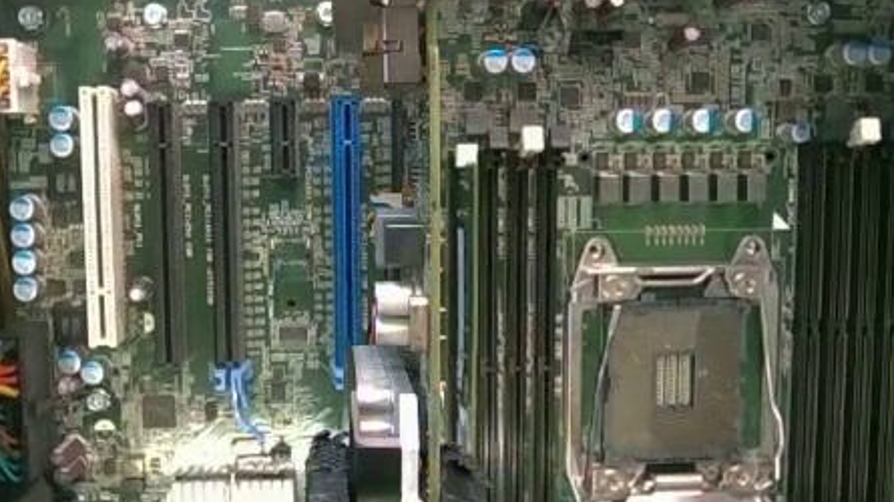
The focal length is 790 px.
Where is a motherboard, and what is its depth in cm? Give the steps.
Position in the image: (219, 191)
Edge pixels: (17, 274), (812, 274)
Size in the image = 812 - 17 = 795 px
True size ≈ 27.4 cm
Depth = focal length × true size / size in the image = 790 × 27.4 / 795 = 27.2 cm
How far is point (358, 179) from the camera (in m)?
0.270
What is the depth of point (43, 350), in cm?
26.3
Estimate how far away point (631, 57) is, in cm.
27.3
